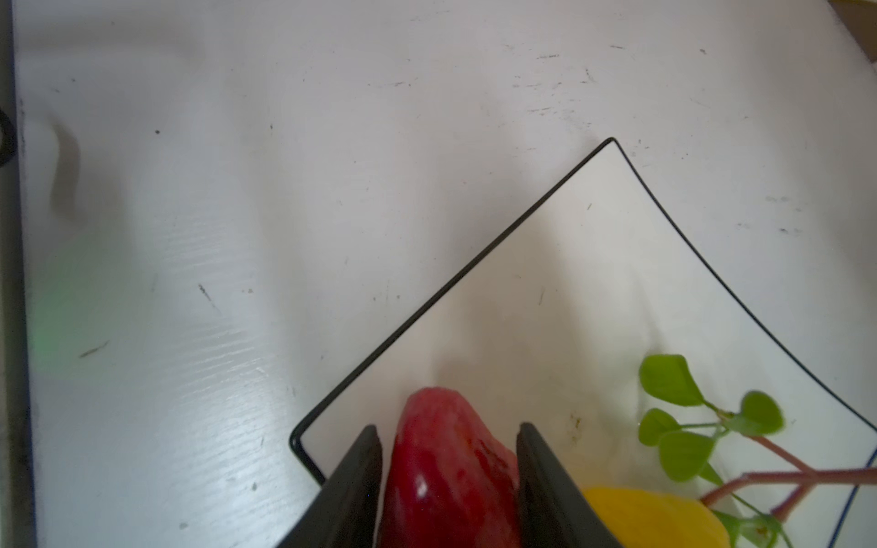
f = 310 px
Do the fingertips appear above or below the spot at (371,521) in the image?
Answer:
In the image, the fingertips are above the spot at (371,521).
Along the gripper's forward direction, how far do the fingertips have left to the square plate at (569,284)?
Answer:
About 8.3cm.
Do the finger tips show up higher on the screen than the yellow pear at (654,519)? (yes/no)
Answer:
Yes.
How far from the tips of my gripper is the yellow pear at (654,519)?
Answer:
The fingertips are 7.9cm from the yellow pear at (654,519).
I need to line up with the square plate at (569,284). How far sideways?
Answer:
I'd say 6.8cm to the right.
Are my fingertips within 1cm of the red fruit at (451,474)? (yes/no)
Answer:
No
